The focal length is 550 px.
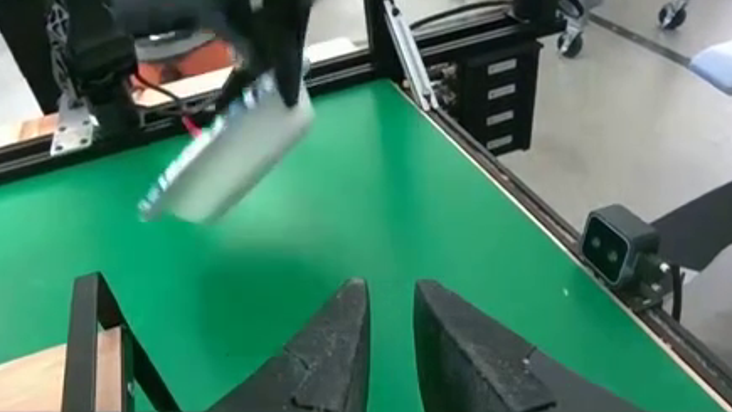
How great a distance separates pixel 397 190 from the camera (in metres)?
0.557

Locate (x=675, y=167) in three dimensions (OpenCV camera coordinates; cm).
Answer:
(109.5, -13.7, 197.6)

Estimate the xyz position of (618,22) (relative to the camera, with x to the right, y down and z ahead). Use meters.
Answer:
(1.365, -0.996, 3.011)

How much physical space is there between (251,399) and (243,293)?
1.371 ft

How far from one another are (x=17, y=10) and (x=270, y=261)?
77.8cm

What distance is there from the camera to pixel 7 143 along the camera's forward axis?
687 mm

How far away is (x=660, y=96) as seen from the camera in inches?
93.32

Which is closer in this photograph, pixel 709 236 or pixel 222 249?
pixel 222 249

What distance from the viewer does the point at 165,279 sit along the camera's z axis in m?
0.484

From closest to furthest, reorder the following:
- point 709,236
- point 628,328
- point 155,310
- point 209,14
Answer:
point 209,14, point 628,328, point 155,310, point 709,236

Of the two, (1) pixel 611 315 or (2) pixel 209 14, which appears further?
(1) pixel 611 315

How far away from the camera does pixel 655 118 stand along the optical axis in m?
2.234

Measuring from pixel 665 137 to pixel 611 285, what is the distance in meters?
1.991

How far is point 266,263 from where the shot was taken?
0.490 metres

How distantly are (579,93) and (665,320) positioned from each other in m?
2.253

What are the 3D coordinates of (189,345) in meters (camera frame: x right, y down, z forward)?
(-0.140, 0.111, 0.424)

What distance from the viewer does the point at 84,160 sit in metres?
0.663

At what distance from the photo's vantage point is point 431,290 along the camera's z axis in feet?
0.328

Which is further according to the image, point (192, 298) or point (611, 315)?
point (192, 298)

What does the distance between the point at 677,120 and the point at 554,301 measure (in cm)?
214.0

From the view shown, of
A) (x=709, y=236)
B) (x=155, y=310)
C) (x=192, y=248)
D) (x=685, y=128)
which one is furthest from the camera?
(x=685, y=128)

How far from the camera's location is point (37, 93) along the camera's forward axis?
3.341 ft

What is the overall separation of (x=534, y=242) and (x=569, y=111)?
6.707 ft
